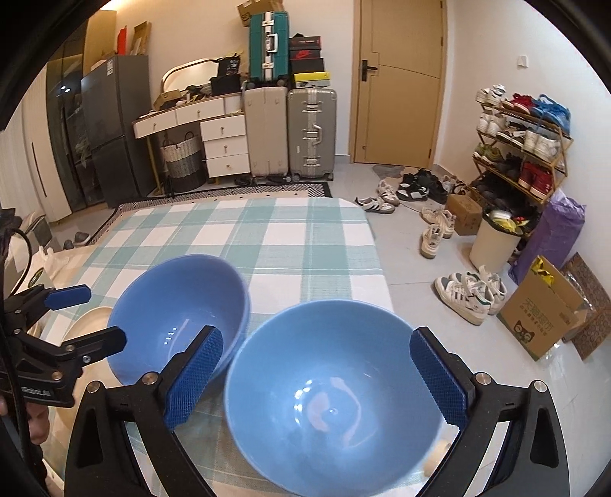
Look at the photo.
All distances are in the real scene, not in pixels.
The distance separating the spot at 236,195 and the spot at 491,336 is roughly 6 ft.
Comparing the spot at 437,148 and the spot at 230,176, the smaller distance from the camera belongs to the spot at 230,176.
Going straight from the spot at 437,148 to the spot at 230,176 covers 8 ft.
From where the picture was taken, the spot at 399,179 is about 7 ft away.
